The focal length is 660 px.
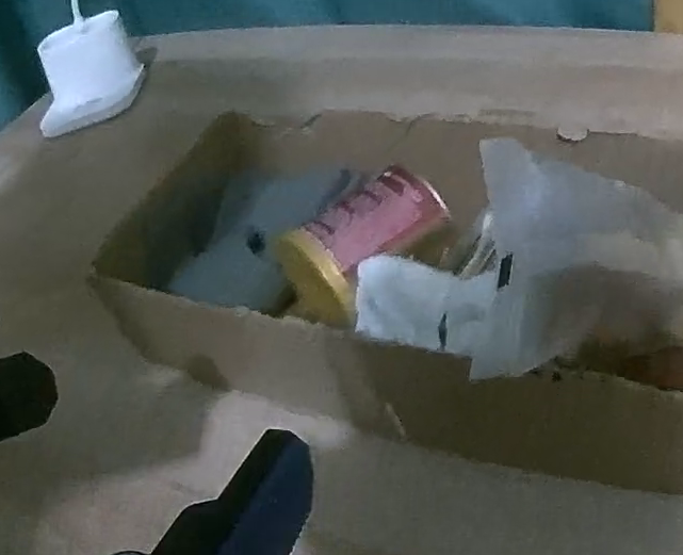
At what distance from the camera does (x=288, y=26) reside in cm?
62.6

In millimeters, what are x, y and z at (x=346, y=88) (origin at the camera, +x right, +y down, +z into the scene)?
(0, -143, 491)

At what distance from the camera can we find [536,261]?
0.543 ft

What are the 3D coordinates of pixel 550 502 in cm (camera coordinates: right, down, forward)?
(7.0, 8.0, 21.2)

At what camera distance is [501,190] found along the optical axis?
0.607 feet

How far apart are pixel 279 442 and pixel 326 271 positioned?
5.60 inches

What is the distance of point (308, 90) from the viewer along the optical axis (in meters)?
0.505

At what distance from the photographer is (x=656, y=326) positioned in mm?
160

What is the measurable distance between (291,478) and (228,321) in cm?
12.6

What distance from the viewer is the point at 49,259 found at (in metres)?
0.426

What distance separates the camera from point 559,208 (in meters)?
0.173

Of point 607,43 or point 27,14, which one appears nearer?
point 607,43

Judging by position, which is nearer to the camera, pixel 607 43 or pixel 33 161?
pixel 607 43

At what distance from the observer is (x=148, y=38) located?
2.327ft

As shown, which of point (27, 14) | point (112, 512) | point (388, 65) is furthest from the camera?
point (27, 14)

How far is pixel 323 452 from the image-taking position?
0.257 meters

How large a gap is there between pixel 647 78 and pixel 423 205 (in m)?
0.248

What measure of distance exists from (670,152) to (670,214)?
0.080 metres

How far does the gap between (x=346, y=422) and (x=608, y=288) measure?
0.133 m

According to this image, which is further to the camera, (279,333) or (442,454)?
(442,454)

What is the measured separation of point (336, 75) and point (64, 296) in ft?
0.890

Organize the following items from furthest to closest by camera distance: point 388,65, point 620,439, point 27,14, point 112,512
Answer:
point 27,14, point 388,65, point 112,512, point 620,439

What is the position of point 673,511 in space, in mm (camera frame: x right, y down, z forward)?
(108, 82, 193)
